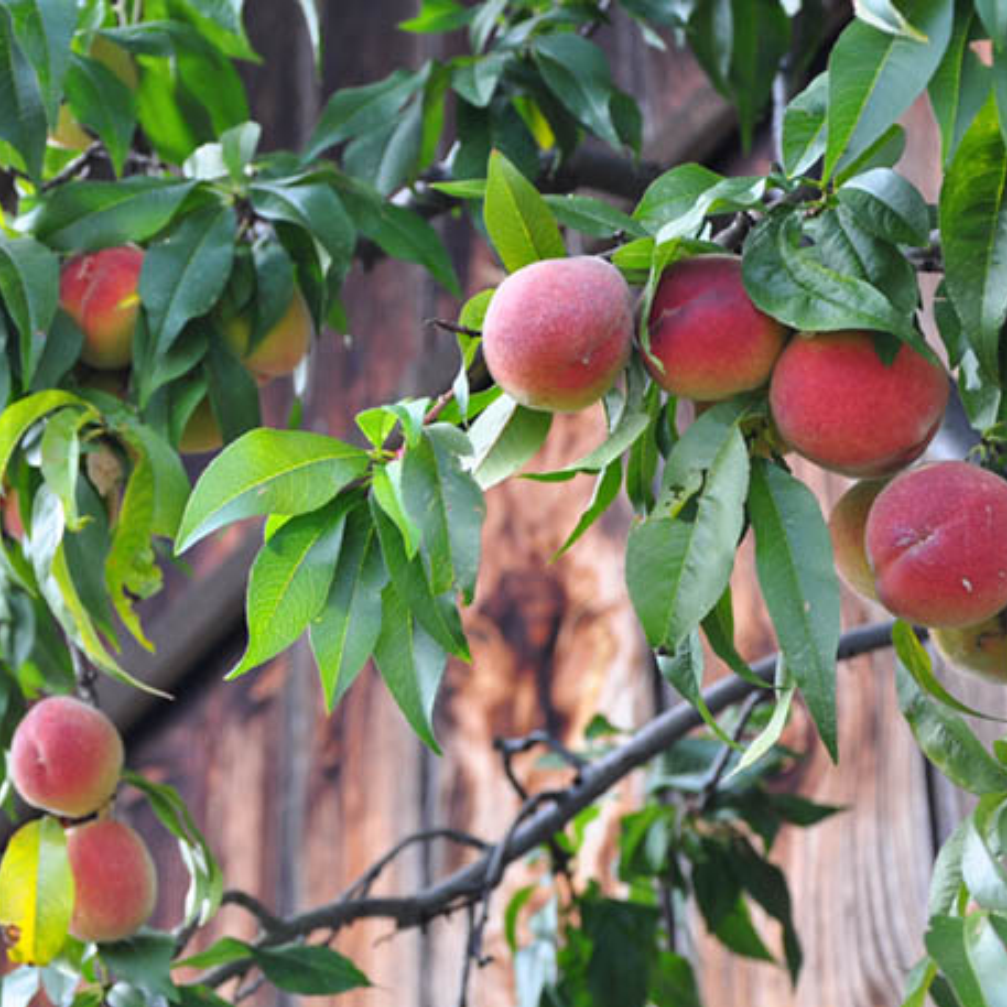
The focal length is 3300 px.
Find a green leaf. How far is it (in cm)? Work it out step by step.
Pixel: (798, 587)
Edges: (772, 463), (834, 754)
Apparent size = sqrt((834 - 772)**2 + (754 - 463)**2) = 298 px
True size ~ 10.6 cm
Distance = focal length * true size / apparent size = 3300 * 10.6 / 298 = 117.4 cm
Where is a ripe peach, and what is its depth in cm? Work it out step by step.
Pixel: (856, 402)
Edges: (770, 384), (939, 421)
Apparent size = sqrt((939 - 770)**2 + (421 - 384)**2) = 173 px
True size ~ 6.4 cm
Distance = focal length * true size / apparent size = 3300 * 6.4 / 173 = 122.1 cm
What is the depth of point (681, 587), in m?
1.184
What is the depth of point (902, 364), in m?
1.223
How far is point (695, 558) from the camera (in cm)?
118.2
